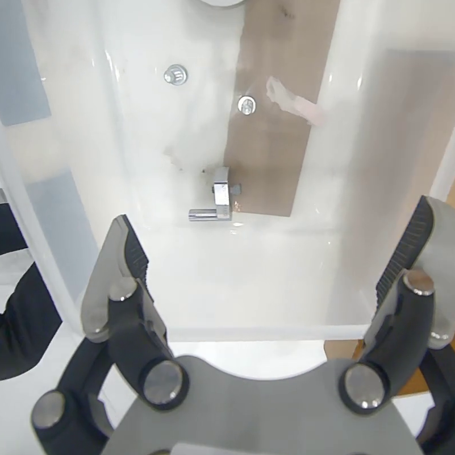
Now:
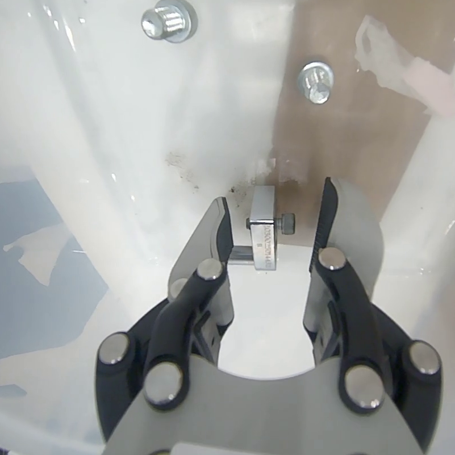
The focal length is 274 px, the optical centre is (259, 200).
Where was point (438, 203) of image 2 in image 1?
[327, 179]
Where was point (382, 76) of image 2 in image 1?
[282, 105]
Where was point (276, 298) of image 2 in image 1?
[234, 261]
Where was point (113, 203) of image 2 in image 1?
[124, 182]
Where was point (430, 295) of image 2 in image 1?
[337, 249]
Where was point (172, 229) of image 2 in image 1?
[163, 202]
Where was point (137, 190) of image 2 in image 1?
[142, 172]
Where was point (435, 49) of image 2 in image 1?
[305, 91]
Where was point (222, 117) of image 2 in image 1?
[198, 125]
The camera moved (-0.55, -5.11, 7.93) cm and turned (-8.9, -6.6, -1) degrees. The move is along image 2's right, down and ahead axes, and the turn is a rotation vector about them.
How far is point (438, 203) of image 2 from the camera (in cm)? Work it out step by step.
In image 1: (327, 179)
Lens distortion: small
Corrected for the turn = (327, 179) rotated by (8.9, 6.6, 1) degrees = (365, 135)
Disparity in x = 365 - 438 = -73 px
Pixels from centre = 365 - 259 = 106 px
Depth = (focal length × move right - pixels from centre × move ahead) / disparity = (274 × (-0.55) - 106 × 7.93) / (-73) = (-150.7 - 840.58) / (-73) = -991.28 / (-73) = 13.6 cm
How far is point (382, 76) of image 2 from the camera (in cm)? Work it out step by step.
In image 1: (282, 105)
Lens distortion: small
Corrected for the turn = (282, 105) rotated by (8.9, 6.6, 1) degrees = (319, 53)
Disparity in x = 319 - 382 = -63 px
Pixels from centre = 319 - 259 = 60 px
Depth = (focal length × move right - pixels from centre × move ahead) / disparity = (274 × (-0.55) - 60 × 7.93) / (-63) = (-150.7 - 475.8) / (-63) = -626.5 / (-63) = 9.9 cm
